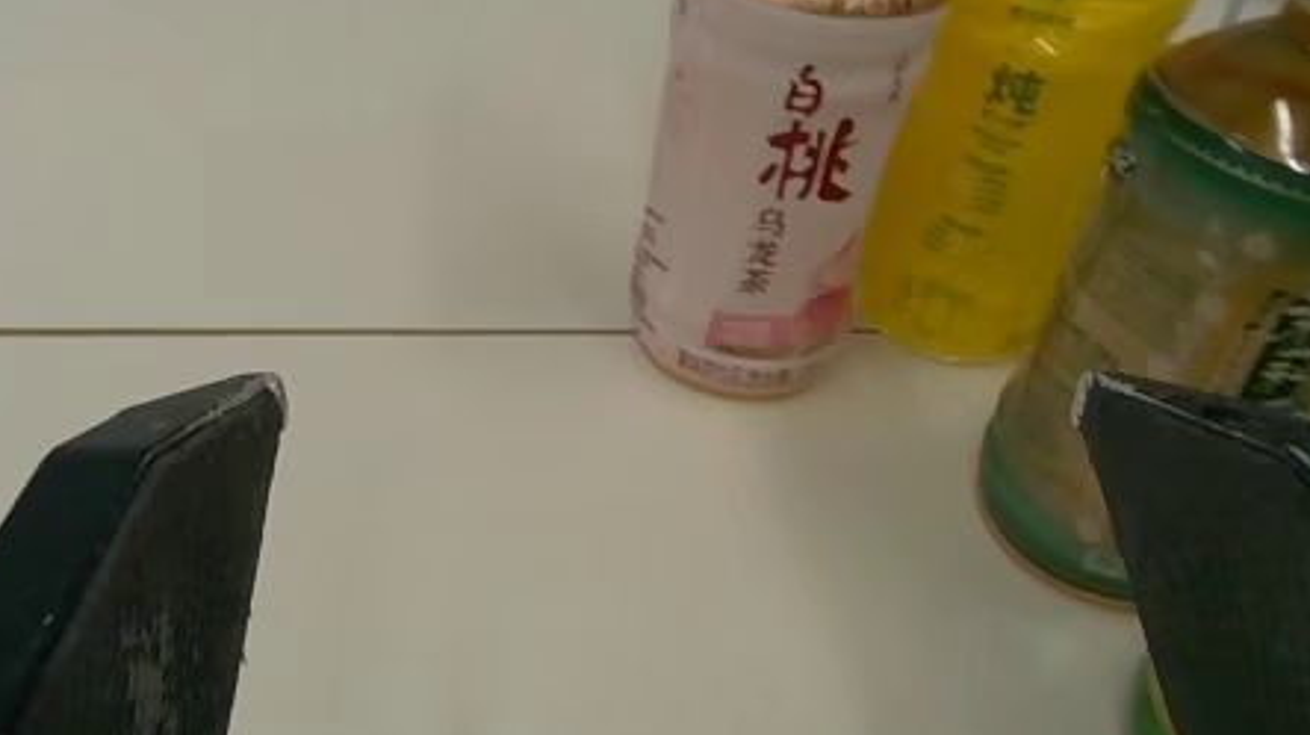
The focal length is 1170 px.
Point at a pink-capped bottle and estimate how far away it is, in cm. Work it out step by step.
Pixel: (786, 104)
Endpoints: (671, 45), (909, 93)
Size in the image = sqrt((909 - 671)**2 + (93 - 45)**2) = 243 px
True size ~ 5.5 cm
Distance = focal length * true size / size in the image = 1170 * 5.5 / 243 = 26.5 cm
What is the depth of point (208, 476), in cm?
8.4
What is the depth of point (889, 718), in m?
0.242
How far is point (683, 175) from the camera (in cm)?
28.2
